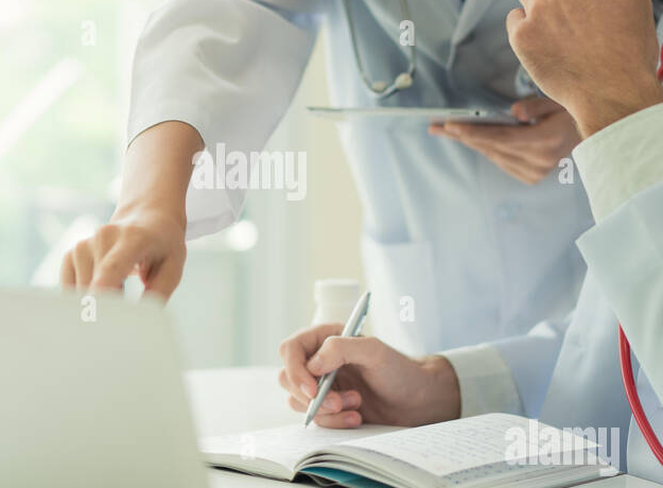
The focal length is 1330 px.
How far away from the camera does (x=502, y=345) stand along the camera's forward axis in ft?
5.07

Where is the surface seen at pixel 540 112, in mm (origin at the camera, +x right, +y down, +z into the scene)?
(273, -172, 1755)

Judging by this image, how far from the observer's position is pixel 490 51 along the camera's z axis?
1.84m

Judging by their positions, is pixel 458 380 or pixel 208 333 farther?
pixel 208 333

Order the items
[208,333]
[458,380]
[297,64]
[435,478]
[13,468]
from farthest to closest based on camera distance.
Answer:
[208,333] > [297,64] > [458,380] > [435,478] > [13,468]

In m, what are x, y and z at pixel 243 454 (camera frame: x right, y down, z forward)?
(-0.08, 0.20, 1.24)

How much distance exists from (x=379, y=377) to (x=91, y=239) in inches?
14.6

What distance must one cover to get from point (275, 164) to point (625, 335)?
95.5 inches

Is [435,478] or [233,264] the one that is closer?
[435,478]

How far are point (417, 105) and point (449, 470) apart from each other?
828 millimetres

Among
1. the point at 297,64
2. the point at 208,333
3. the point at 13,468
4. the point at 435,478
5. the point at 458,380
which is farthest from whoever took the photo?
the point at 208,333

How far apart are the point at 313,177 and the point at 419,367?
225 centimetres

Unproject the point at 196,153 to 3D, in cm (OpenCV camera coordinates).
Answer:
(-15, -10, 152)

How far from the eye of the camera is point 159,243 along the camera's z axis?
128 centimetres

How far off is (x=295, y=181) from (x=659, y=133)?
253cm

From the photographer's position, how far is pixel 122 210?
1.36 metres

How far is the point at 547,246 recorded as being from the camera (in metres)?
1.93

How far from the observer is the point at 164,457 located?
759 millimetres

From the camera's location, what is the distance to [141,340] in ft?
2.39

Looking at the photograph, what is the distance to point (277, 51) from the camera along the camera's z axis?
170 centimetres

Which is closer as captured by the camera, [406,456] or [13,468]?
[13,468]

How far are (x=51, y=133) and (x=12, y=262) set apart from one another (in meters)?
0.36

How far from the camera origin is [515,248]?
1933 mm
